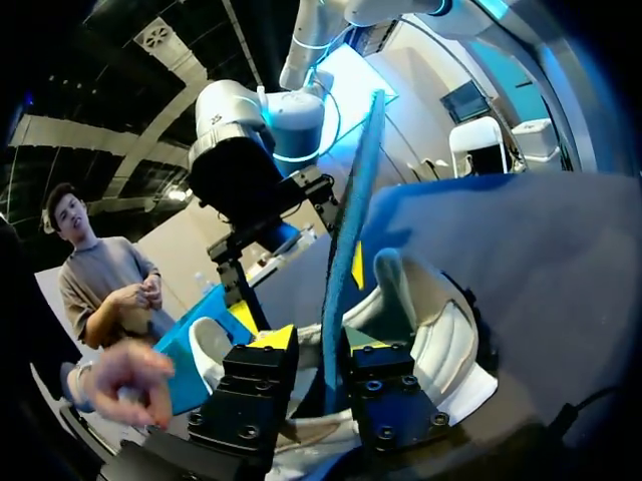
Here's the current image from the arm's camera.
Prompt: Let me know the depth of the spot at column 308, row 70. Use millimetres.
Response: about 470 mm

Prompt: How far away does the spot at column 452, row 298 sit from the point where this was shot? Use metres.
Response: about 0.087 m

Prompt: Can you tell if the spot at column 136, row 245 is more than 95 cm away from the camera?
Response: yep

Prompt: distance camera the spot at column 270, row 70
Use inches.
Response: about 140.2 in

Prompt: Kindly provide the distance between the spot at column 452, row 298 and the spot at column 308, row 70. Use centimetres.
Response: about 67.2 cm

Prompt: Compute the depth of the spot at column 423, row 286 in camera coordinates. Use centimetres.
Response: about 9.2 cm

